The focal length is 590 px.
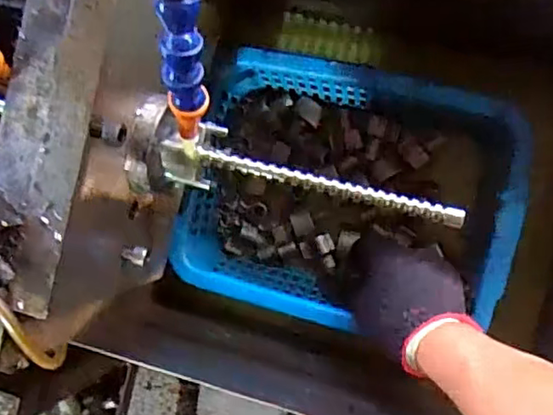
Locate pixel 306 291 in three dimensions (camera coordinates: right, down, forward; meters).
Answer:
(0.032, 0.090, 0.634)

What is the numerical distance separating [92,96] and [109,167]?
5.8cm

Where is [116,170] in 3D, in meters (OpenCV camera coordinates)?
(-0.113, -0.026, 0.424)

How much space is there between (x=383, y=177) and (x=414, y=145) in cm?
4.6

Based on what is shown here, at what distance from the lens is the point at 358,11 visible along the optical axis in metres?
0.661

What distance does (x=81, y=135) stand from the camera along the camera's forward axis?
1.228 ft

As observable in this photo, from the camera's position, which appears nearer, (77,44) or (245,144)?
(77,44)

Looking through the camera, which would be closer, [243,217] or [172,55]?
[172,55]

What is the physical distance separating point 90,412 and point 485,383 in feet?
2.128

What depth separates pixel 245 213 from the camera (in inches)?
26.18

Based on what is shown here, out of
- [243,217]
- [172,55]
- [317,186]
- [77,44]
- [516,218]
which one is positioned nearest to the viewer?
[172,55]

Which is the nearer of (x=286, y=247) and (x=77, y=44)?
(x=77, y=44)

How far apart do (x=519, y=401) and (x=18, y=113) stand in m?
0.364

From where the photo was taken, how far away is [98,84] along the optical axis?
376 mm

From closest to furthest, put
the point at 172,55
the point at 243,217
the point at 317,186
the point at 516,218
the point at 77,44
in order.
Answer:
the point at 172,55, the point at 77,44, the point at 317,186, the point at 516,218, the point at 243,217

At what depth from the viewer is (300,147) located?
653 mm

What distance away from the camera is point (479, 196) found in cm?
59.3

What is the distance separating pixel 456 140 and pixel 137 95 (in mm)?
336

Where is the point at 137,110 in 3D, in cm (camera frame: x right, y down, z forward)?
(-10.1, -7.1, 43.5)

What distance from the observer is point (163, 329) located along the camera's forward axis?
579 mm

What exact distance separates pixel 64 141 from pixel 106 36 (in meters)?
0.071

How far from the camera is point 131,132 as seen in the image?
16.87 inches

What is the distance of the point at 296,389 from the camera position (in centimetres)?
56.2
